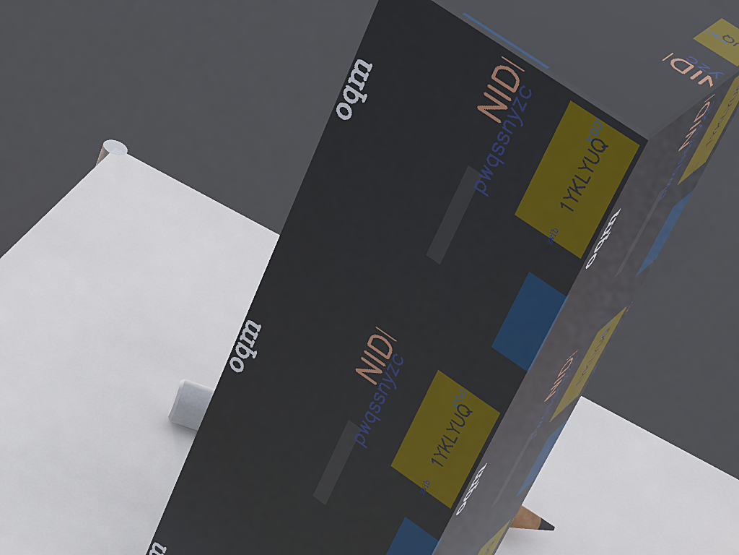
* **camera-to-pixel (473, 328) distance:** 500 millimeters
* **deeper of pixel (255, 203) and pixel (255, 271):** pixel (255, 203)
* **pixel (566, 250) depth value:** 480 millimeters
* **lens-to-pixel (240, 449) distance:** 548 millimeters
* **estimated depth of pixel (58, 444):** 645 millimeters
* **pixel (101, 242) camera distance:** 728 millimeters
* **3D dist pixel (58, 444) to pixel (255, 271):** 124 millimeters
